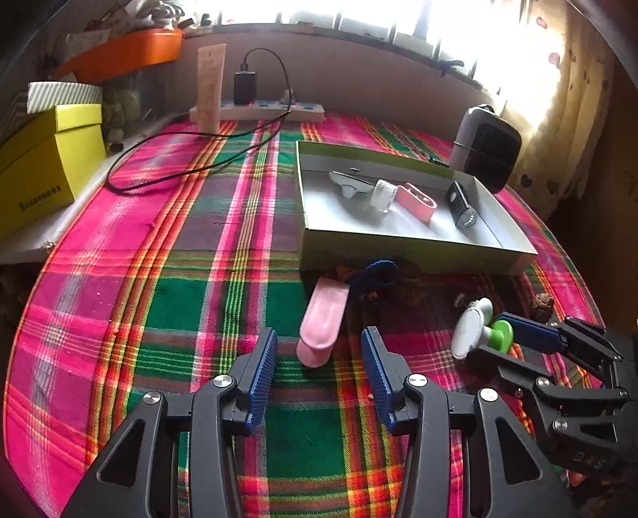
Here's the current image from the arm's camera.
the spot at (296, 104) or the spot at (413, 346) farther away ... The spot at (296, 104).
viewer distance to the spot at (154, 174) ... 21.8 cm.
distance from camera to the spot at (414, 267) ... 15.3 cm.
